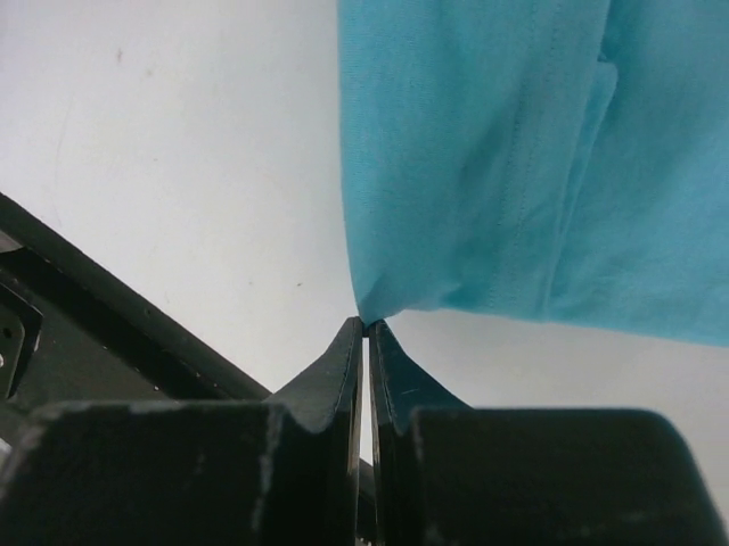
**Question:** What's the distance to the t-shirt at (513, 159) from the camera position (metres)? Leave out the unit.
**Answer:** 0.146

**Question:** Which lies at a shorter distance from the camera: the point at (178, 521) or the point at (85, 296)?
**Answer:** point at (178, 521)

**Question:** How much larger is the depth of the point at (128, 185) than that of the point at (373, 145) (metres)? Leave out the unit.
**Answer:** 0.054

**Question:** I need to know: is the point at (166, 347) nearer the camera than the point at (697, 294) is? Answer yes or no.
**Answer:** No

**Question:** How far away does the point at (706, 165) sit from the point where this was shot (metres)? Leave out the unit.
**Answer:** 0.135

**Question:** Please compute the straight-line distance between the t-shirt at (513, 159) and the point at (128, 185). Answer in metres. Leave out the unit.
**Answer:** 0.167

